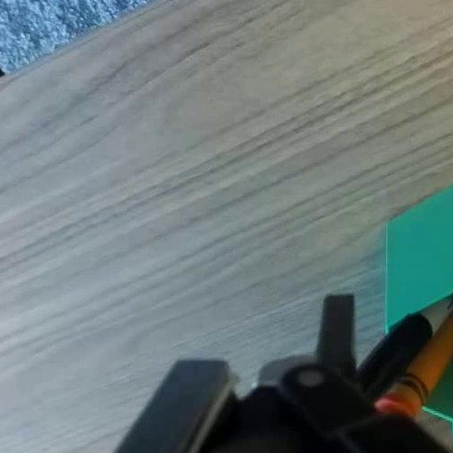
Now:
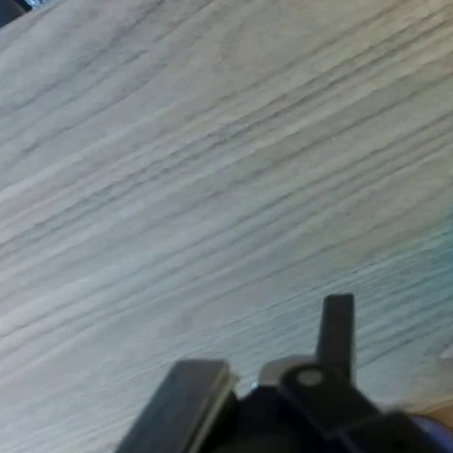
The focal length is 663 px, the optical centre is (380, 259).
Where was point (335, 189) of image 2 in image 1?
[263, 234]
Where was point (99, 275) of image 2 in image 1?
[55, 303]
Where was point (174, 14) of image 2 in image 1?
[123, 85]
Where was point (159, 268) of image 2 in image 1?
[109, 298]
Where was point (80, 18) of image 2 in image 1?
[41, 86]
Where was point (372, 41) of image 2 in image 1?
[294, 113]
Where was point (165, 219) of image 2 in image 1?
[114, 256]
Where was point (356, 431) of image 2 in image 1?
on the gripper
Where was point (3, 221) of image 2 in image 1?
out of view
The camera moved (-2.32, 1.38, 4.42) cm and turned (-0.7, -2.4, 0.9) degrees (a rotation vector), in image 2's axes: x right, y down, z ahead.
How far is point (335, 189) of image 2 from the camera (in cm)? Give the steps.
Same point in image 1: (263, 234)
Lens distortion: small
Without the rotation = (263, 234) rotated by (0.7, 2.4, -0.9) degrees = (291, 228)
Shift in x = 291 − 335 = -44 px
Pixels from centre = 291 − 380 = -89 px
Depth = (focal length × move right − pixels from centre × move ahead) / shift = (663 × (-2.32) − (-89) × 4.42) / (-44) = (-1538.16 − (-393.38)) / (-44) = -1144.78 / (-44) = 26.0 cm
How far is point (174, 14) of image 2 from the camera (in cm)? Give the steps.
Same point in image 1: (123, 85)
Lens distortion: small
Without the rotation = (123, 85) rotated by (0.7, 2.4, -0.9) degrees = (151, 83)
Shift in y = 83 − 14 = 69 px
Pixels from centre = 83 − 259 = -176 px
Depth = (focal length × move down − pixels from centre × move ahead) / shift = (663 × 1.38 − (-176) × 4.42) / 69 = (914.94 − (-777.92)) / 69 = 1692.86 / 69 = 24.5 cm
